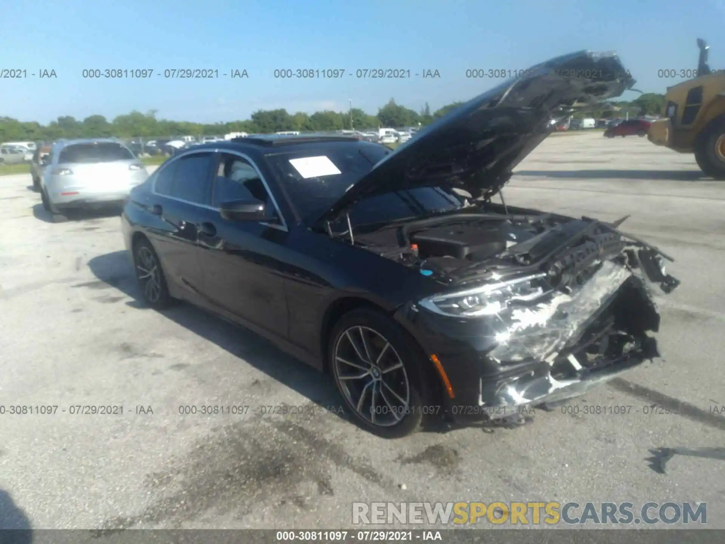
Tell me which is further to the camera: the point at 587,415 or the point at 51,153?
the point at 51,153

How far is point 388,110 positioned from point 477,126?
115 feet

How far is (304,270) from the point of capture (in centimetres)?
372

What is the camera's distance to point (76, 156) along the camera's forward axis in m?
12.0

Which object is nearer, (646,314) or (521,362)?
(521,362)

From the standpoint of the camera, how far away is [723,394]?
12.2ft

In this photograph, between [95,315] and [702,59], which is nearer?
[95,315]

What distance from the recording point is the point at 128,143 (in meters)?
35.1

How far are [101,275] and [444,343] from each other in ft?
19.7

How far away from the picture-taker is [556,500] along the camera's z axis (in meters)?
2.86

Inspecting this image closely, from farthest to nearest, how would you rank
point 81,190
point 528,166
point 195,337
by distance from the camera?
1. point 528,166
2. point 81,190
3. point 195,337

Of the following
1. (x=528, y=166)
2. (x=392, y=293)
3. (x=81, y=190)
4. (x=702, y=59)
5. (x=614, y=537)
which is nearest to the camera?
(x=614, y=537)

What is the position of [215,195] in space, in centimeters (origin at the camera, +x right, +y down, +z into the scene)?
(-120, -62, 480)

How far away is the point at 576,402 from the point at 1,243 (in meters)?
10.2

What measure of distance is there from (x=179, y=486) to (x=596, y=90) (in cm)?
349

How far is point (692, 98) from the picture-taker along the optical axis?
13312 mm

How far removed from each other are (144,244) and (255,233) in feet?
7.48

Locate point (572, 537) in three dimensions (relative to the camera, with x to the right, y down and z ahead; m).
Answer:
(0.94, 1.19, 2.65)

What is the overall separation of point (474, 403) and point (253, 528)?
1223mm

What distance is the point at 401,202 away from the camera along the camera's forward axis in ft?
14.6

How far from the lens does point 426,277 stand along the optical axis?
3.10 m

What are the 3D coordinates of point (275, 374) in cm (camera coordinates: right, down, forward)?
(-65, 76, 441)

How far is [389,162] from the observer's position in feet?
11.7
